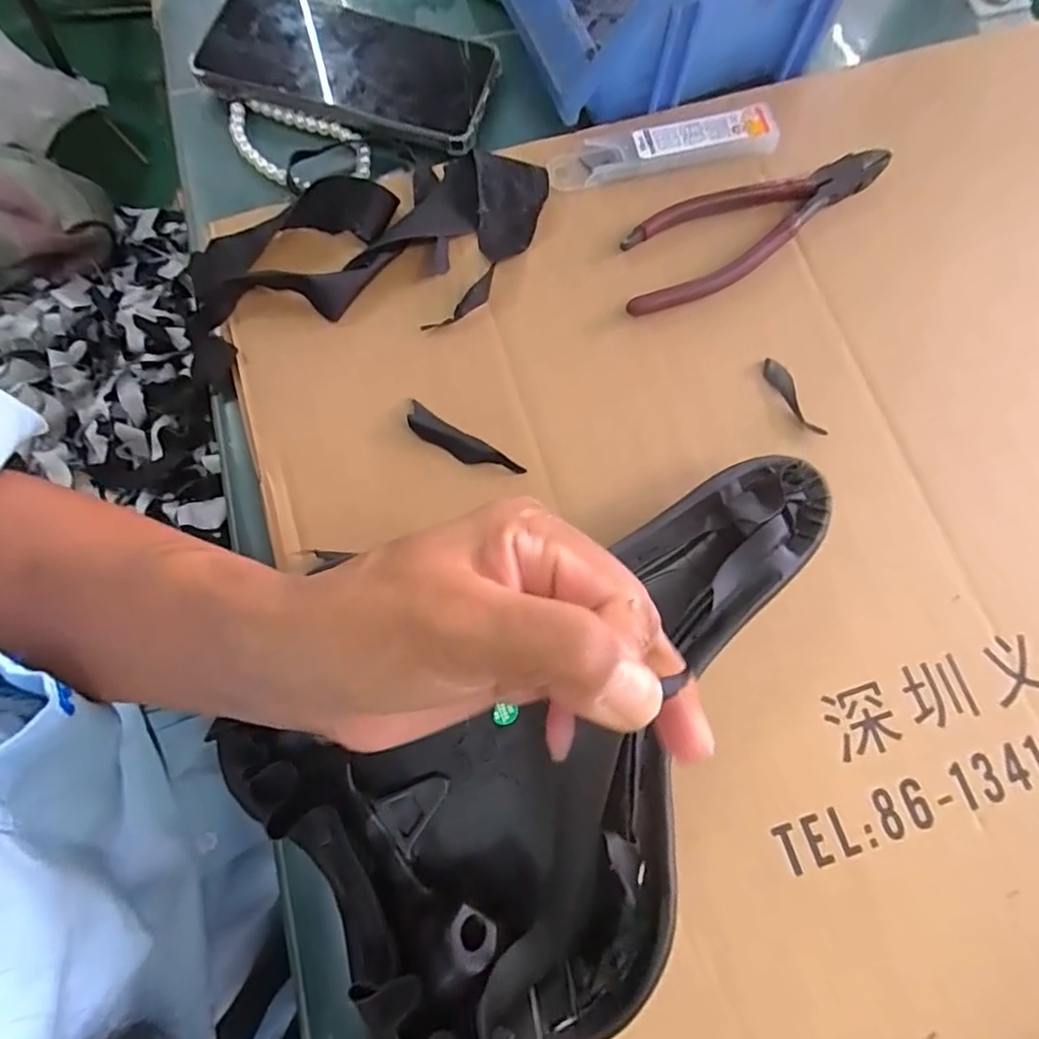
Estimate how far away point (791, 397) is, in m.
0.292
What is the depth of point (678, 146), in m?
0.323
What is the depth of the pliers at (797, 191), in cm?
31.8
